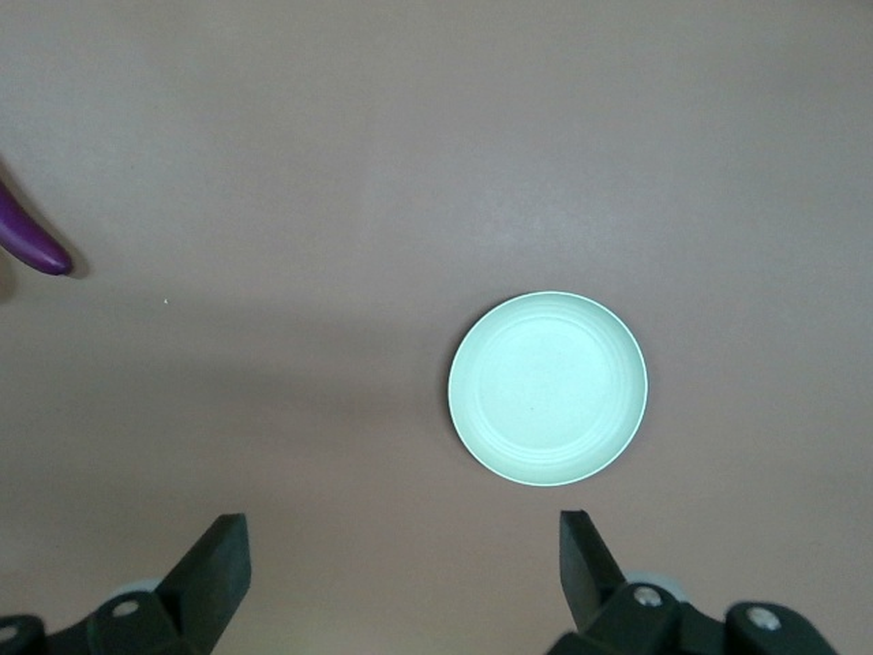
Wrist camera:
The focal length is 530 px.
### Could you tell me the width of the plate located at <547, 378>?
About 22.5 cm.

